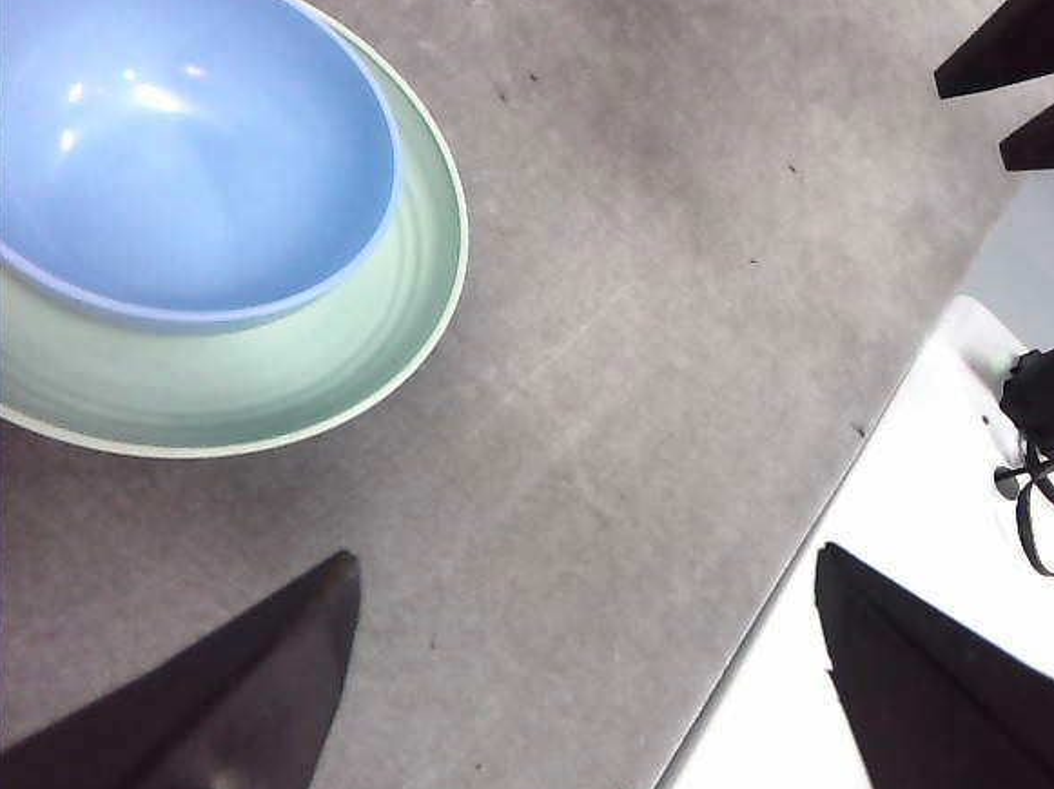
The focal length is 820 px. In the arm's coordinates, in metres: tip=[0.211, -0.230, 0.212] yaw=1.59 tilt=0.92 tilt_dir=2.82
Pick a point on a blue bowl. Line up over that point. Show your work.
Blue bowl: at (200, 149)
Spot straight below the gripper: (366, 706)
Gap right in the picture: about -0.089 m
Gap up in the picture: about 0.186 m
Picture right, in the arm's axes = (cos(yaw), sin(yaw)) = (cos(1.59), sin(1.59)) = (-0.019, 1.000)
Picture up, in the arm's axes = (-sin(yaw), cos(yaw)) = (-1.000, -0.019)
Move = gap right * picture right + gap up * picture up = -0.089 * (-0.019, 1.000) + 0.186 * (-1.000, -0.019) = (-0.184, -0.093) m
New position = tip + move = (0.211, -0.230) + (-0.184, -0.093) = (0.027, -0.323) m
Distance to move = sqrt((-0.184)^2 + (-0.093)^2) = 0.206 m
Lined up before the move (within 0.02 m)? 0.206 >= 0.02, so no
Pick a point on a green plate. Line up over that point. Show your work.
Green plate: at (87, 381)
Spot straight below the gripper: (366, 706)
Gap right in the picture: about -0.100 m
Gap up in the picture: about 0.084 m
Picture right, in the arm's axes = (cos(yaw), sin(yaw)) = (cos(1.59), sin(1.59)) = (-0.019, 1.000)
Picture up, in the arm's axes = (-sin(yaw), cos(yaw)) = (-1.000, -0.019)
Move = gap right * picture right + gap up * picture up = -0.100 * (-0.019, 1.000) + 0.084 * (-1.000, -0.019) = (-0.082, -0.102) m
New position = tip + move = (0.211, -0.230) + (-0.082, -0.102) = (0.129, -0.332) m
Distance to move = sqrt((-0.082)^2 + (-0.102)^2) = 0.131 m
Lined up before the move (within 0.02 m)? 0.131 >= 0.02, so no
